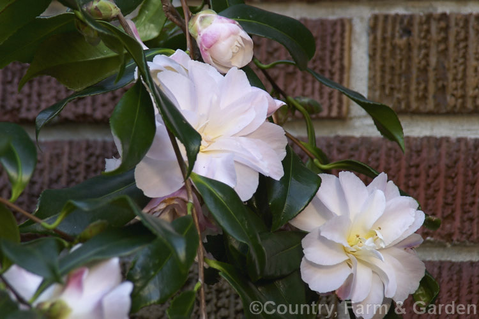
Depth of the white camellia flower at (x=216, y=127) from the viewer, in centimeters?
Roughly 37.1 cm from the viewpoint.

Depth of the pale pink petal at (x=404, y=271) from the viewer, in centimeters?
Roughly 39.6 cm from the viewpoint.

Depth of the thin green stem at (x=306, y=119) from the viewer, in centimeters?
Roughly 46.0 cm from the viewpoint.

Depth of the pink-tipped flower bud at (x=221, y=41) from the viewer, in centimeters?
Roughly 38.5 cm from the viewpoint.

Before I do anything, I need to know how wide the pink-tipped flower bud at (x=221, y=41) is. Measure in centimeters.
Looks like 2.4 cm.

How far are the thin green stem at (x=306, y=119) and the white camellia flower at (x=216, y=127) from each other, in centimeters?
It's about 10.1 cm.

